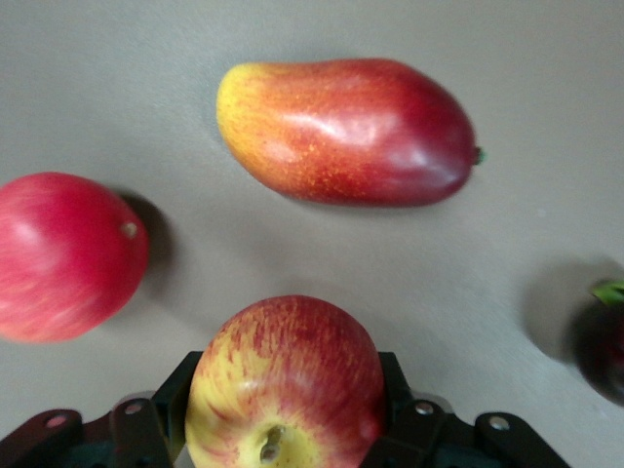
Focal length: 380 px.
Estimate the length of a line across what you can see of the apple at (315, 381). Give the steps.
Physical size ≈ 6.2 cm
Opposite edges: (192, 381), (383, 381)
Size in pixels = 383 − 192 = 191 px
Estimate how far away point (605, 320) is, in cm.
18.7
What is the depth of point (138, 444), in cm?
8.9
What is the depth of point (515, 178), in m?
0.208
